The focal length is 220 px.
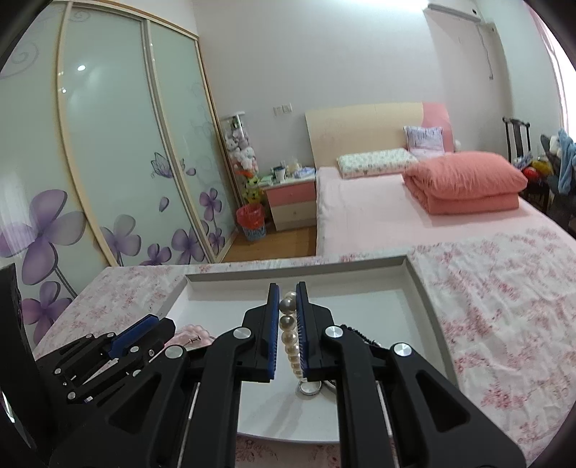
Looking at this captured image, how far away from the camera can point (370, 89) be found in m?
1.71

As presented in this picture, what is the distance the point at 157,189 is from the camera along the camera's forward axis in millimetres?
1261

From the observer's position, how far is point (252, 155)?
2062mm

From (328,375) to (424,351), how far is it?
0.566ft

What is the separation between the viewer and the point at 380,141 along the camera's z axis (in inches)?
73.88

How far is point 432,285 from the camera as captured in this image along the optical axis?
24.1 cm

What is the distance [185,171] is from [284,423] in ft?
5.69

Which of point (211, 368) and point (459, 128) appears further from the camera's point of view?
point (459, 128)

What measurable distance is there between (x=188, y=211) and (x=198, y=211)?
0.12 metres

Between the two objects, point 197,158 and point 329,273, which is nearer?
point 329,273

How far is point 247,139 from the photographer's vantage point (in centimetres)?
200.8

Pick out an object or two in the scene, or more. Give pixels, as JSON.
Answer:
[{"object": "white pearl bracelet", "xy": [290, 335]}]

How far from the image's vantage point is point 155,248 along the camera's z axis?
3.932 feet

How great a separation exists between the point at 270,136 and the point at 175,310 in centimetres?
210.5

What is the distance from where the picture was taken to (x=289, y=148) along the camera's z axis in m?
2.12

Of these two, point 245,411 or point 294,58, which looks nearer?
point 245,411

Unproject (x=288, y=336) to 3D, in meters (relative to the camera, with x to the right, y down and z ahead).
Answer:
(0.000, 0.059, 0.119)

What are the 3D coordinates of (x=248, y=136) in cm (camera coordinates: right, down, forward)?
(-40.3, -100.0, 210.7)
